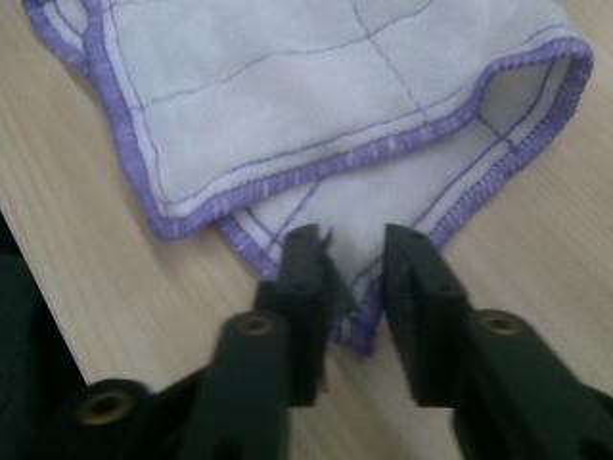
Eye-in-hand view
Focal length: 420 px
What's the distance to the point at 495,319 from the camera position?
About 67 mm.

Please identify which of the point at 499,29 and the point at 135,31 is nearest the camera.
It's the point at 499,29.

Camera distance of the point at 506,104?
Roughly 131 mm from the viewpoint.

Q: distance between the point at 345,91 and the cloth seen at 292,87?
17 mm

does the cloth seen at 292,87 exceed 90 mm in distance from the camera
yes

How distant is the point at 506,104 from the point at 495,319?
Just about 90 mm.

